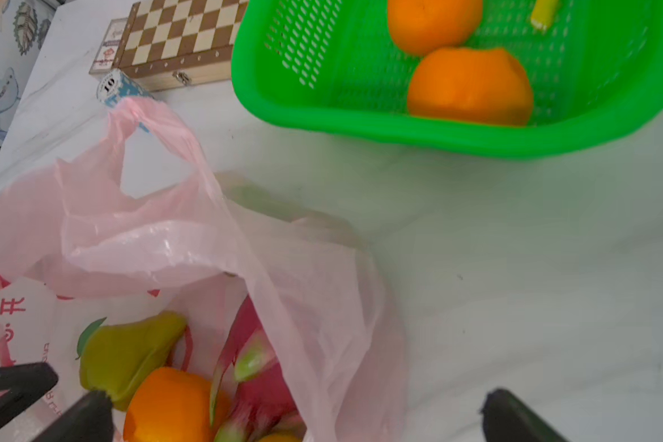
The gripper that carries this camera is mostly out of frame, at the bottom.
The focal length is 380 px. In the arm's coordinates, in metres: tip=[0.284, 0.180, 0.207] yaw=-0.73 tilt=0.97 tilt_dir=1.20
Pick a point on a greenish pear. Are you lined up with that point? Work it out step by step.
Greenish pear: pixel (127, 349)
Where the gripper would land if lowered vertically: (420, 387)
Gap right in the image ≈ -0.218 m
Gap up in the image ≈ 0.025 m
Image right, in the arm's axes = (cos(yaw), sin(yaw)) = (cos(-0.73), sin(-0.73)) = (0.745, -0.667)
Image up, in the arm's axes = (-sin(yaw), cos(yaw)) = (0.667, 0.745)
Move = gap right · image right + gap up · image up = -0.218 · (0.745, -0.667) + 0.025 · (0.667, 0.745) = (-0.146, 0.164) m
Target = tip + move = (0.284, 0.180) + (-0.146, 0.164) = (0.138, 0.344) m
Distance to move = √((-0.146)² + 0.164²) = 0.220 m
Lined up (within 0.02 m)? 0.220 ≥ 0.02, so no
